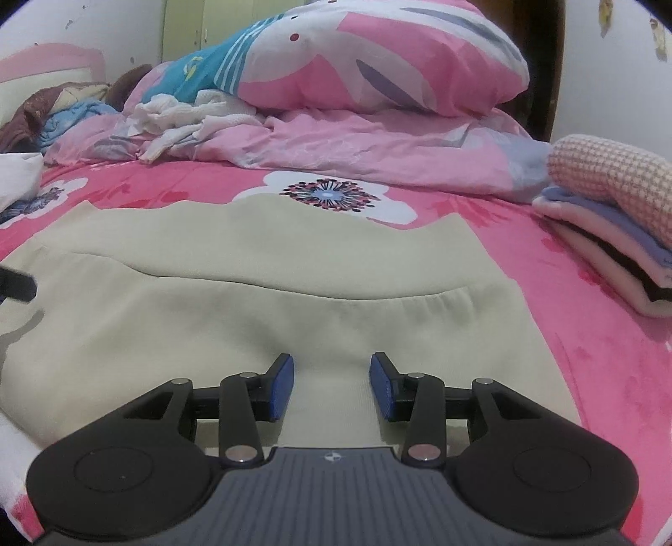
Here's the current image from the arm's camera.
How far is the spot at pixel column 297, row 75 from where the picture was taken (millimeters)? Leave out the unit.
574
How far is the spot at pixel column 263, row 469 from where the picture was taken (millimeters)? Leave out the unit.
52
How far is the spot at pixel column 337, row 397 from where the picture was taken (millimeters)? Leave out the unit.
130
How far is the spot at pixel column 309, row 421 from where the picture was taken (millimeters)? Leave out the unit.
119
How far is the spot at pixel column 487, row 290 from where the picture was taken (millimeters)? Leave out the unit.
173
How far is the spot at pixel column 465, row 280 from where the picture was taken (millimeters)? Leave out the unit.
181
